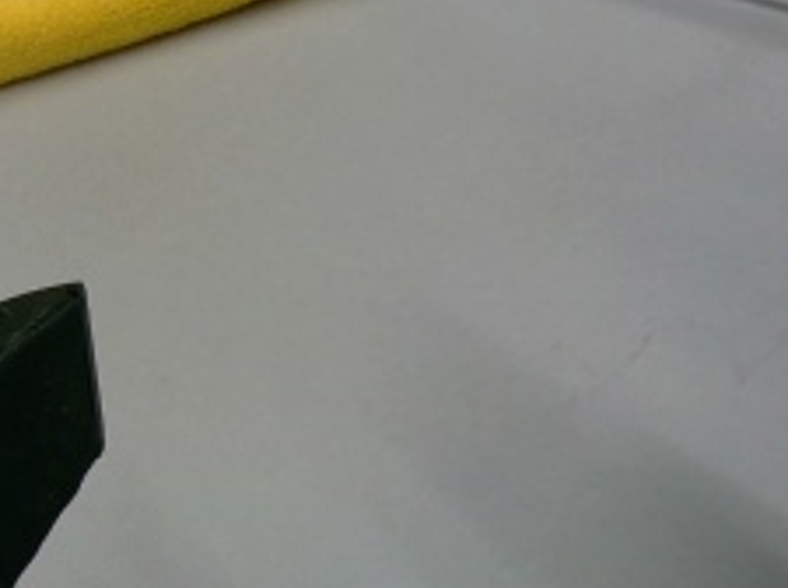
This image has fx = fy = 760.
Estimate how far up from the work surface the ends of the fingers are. 1.8 in.
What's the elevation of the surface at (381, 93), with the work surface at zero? 0.0 in.
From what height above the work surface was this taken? 5.5 in.
